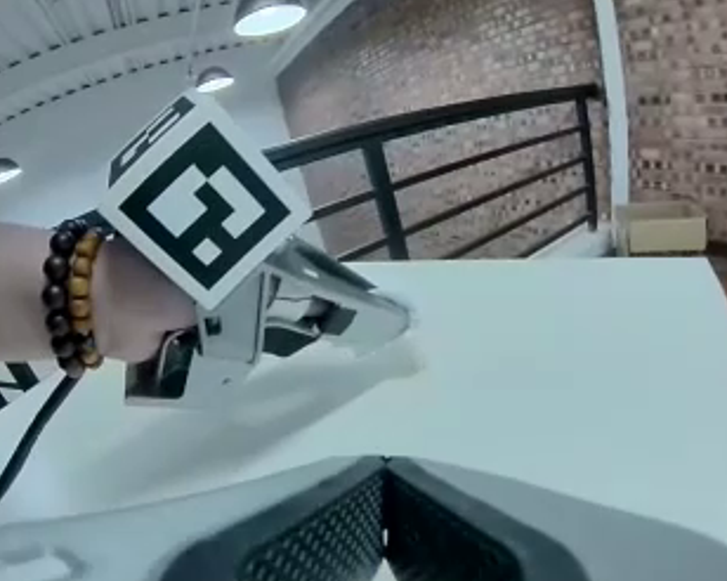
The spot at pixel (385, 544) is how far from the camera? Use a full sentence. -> From the lens, the spot at pixel (385, 544) is about 101 mm away.
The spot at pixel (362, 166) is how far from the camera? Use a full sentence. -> From the lens, the spot at pixel (362, 166) is about 4365 mm away.
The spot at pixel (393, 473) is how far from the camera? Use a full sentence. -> From the lens, the spot at pixel (393, 473) is about 100 mm away.
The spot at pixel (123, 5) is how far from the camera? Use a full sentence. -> From the lens, the spot at pixel (123, 5) is about 2611 mm away.
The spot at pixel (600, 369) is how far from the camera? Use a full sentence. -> From the lens, the spot at pixel (600, 369) is about 211 mm away.
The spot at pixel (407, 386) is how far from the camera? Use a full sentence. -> From the lens, the spot at pixel (407, 386) is about 257 mm away.
